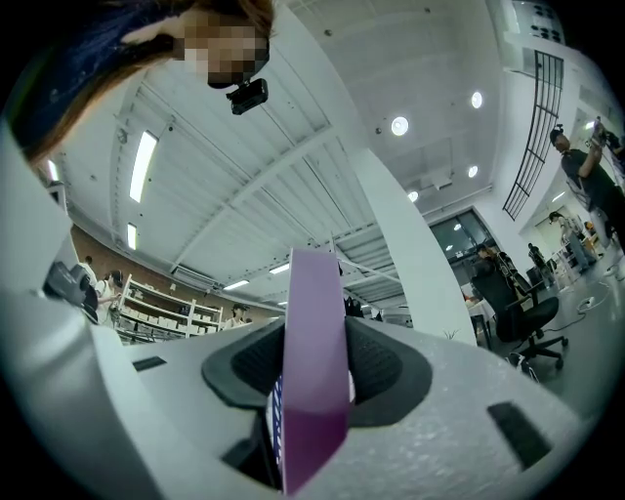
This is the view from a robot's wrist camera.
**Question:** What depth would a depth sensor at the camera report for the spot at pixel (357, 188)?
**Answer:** ~6.9 feet.

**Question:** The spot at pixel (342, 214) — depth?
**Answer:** ~8.2 feet.

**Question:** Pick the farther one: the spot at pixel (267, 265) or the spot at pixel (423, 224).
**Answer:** The spot at pixel (267, 265).

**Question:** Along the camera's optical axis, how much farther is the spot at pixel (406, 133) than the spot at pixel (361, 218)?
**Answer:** ~3.2 feet.

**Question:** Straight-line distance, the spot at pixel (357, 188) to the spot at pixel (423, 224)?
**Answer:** ~5.1 feet.

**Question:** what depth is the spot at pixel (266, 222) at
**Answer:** ~8.4 feet.

